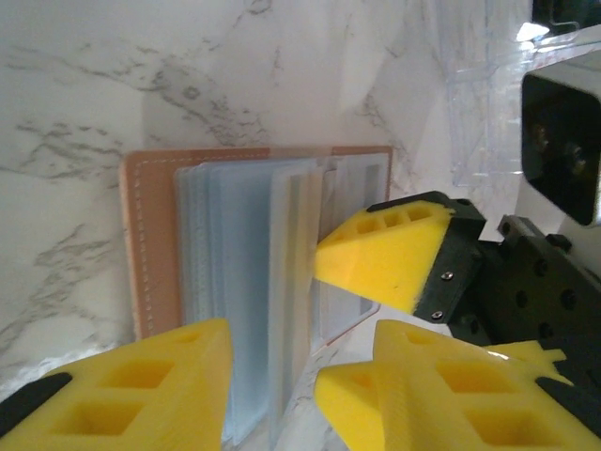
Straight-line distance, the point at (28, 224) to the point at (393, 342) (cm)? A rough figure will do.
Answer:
9 centimetres
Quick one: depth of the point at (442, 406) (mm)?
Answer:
56 millimetres
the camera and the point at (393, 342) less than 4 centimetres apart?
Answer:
no
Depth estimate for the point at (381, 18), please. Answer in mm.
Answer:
192 millimetres
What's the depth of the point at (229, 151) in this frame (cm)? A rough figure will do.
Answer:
13 centimetres
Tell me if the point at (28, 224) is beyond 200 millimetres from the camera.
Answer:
no
